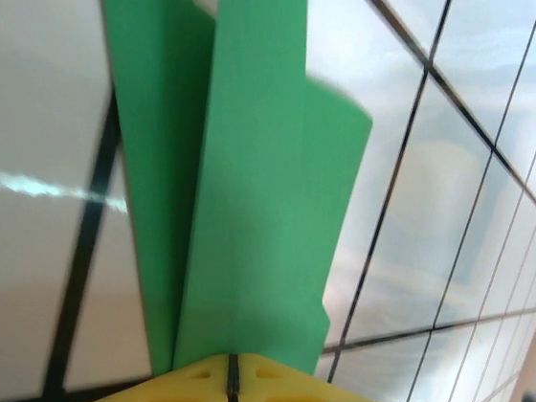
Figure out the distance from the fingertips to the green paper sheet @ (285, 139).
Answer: about 5.7 cm
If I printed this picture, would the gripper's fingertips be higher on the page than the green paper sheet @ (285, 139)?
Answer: no
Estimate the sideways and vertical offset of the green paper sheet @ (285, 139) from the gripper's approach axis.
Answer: 1.1 cm to the right, then 5.3 cm up
